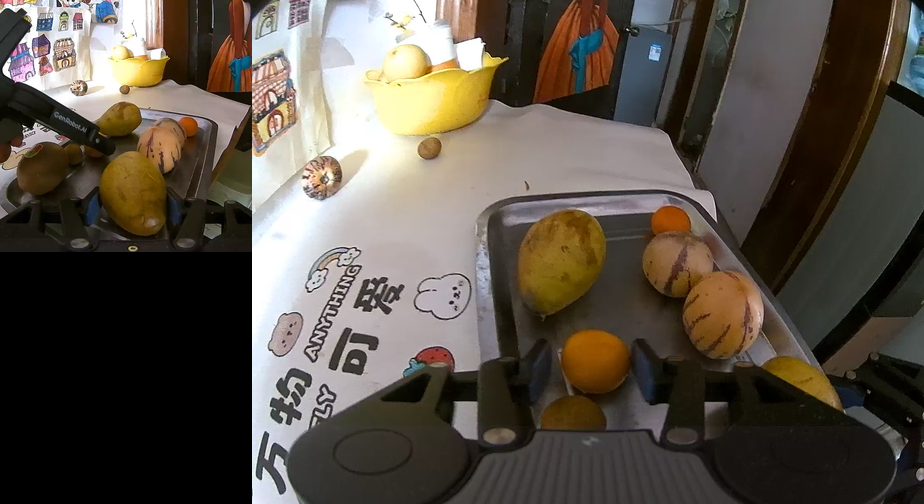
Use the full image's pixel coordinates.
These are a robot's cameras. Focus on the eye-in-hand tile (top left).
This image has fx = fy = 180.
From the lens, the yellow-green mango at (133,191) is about 104 mm away.
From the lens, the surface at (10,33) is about 108 mm away.
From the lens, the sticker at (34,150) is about 166 mm away.
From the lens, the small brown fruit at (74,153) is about 218 mm away.
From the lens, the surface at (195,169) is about 198 mm away.
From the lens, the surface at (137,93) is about 529 mm away.
